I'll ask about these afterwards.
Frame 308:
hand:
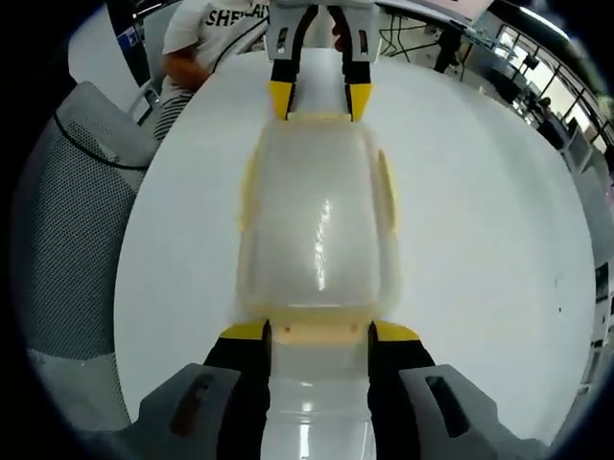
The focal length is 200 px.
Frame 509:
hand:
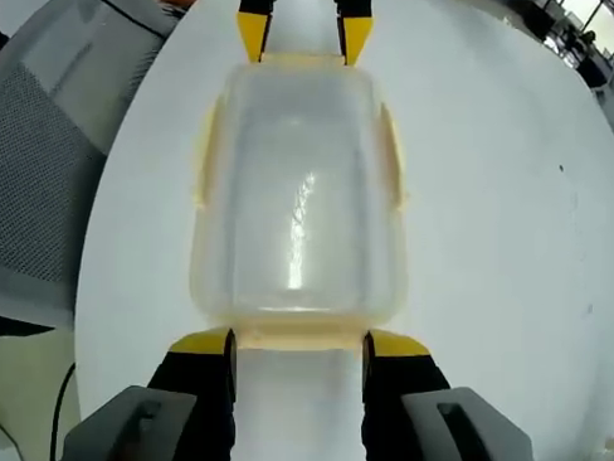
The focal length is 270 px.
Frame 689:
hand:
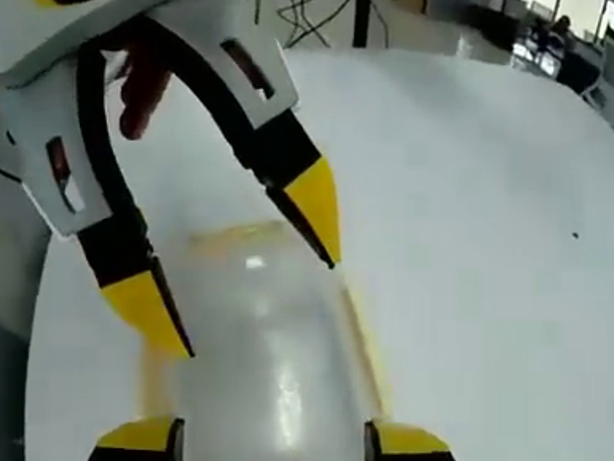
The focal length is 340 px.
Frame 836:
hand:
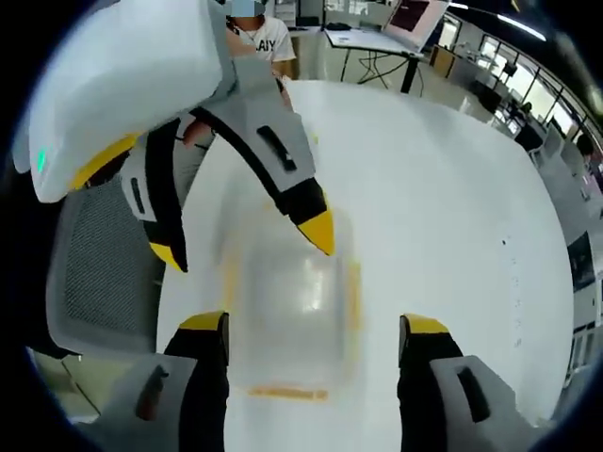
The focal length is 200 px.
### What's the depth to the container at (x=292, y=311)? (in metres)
I'd say 0.217 m.

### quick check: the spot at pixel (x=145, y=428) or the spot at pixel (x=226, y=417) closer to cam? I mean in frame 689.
The spot at pixel (x=145, y=428) is in front.

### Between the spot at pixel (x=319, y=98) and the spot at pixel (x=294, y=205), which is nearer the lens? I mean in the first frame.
Going with the spot at pixel (x=294, y=205).

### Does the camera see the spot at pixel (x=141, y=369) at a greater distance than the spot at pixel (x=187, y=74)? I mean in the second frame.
no

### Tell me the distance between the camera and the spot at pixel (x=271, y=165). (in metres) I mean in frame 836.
The spot at pixel (x=271, y=165) sits about 0.090 m away.

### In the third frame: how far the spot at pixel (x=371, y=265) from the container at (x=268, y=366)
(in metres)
About 0.117 m, straight-line.

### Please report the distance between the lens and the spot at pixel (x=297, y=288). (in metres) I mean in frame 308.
0.133 m, roughly.

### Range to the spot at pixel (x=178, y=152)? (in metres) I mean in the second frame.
About 0.219 m from the camera.

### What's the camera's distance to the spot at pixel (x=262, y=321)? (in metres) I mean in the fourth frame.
The camera is 0.211 m from the spot at pixel (x=262, y=321).

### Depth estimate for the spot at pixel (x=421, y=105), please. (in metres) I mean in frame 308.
The camera is 0.212 m from the spot at pixel (x=421, y=105).

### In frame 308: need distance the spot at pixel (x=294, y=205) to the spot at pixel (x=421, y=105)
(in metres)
I'd say 0.233 m.

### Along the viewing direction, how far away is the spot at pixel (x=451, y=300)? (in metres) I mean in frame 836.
It's 0.216 m away.

